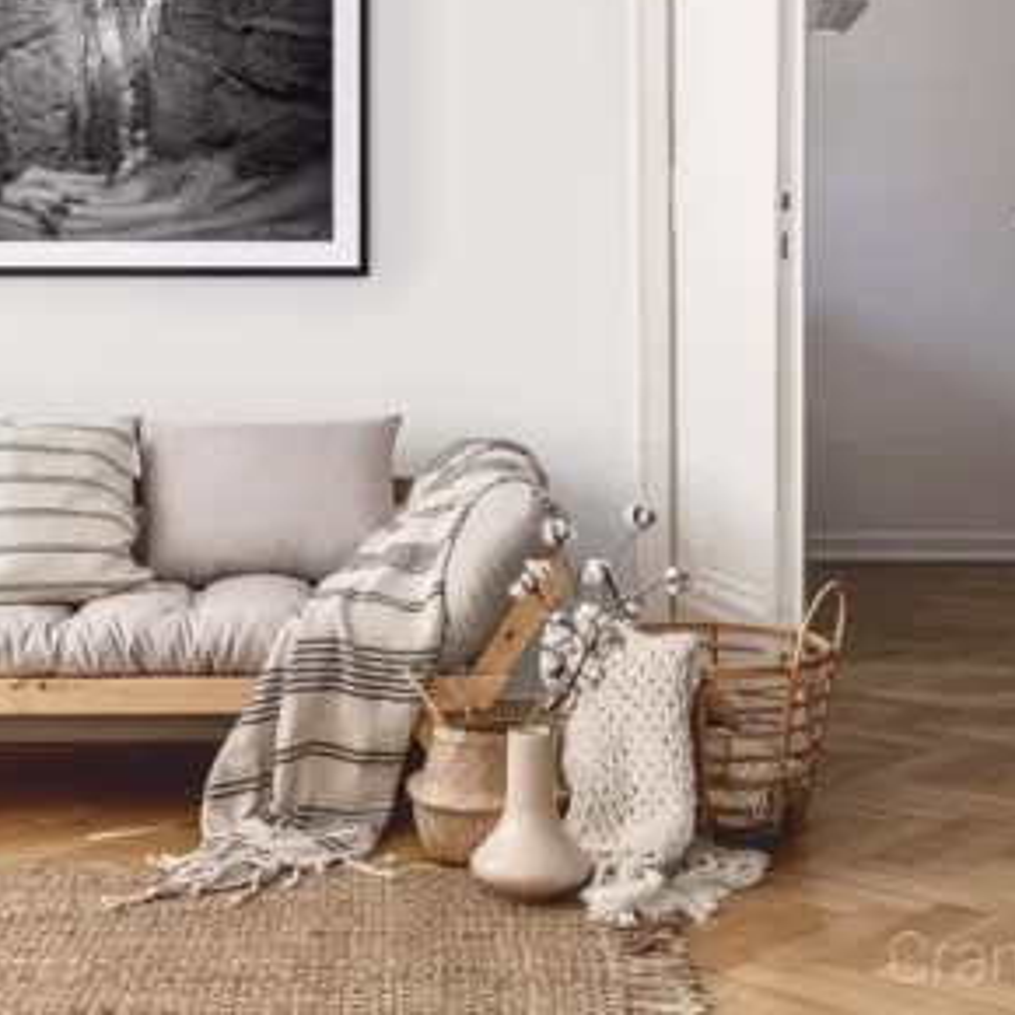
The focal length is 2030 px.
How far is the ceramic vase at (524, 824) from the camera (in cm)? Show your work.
Edge pixels: (529, 724), (529, 901)
Real size: about 28.6 cm
Apparent size = 901 - 724 = 177 px
Depth = focal length * real size / apparent size = 2030 * 28.6 / 177 = 328.0 cm
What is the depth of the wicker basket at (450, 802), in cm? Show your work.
Edge pixels: (456, 725), (456, 865)
Real size: about 24.1 cm
Apparent size = 865 - 725 = 140 px
Depth = focal length * real size / apparent size = 2030 * 24.1 / 140 = 349.4 cm
